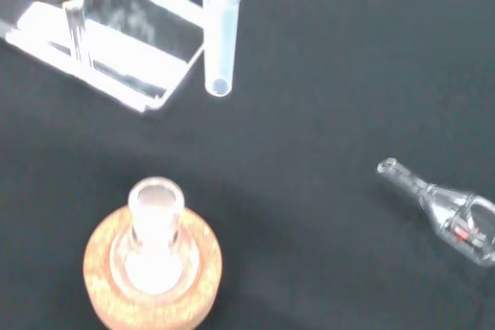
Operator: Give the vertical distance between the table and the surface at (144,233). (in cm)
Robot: 7.5cm.
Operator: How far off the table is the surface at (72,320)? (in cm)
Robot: 0.0cm.
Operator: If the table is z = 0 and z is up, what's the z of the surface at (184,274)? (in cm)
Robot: 3.2cm.
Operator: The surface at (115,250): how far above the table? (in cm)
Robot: 3.3cm.
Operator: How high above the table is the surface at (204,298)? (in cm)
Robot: 2.8cm.
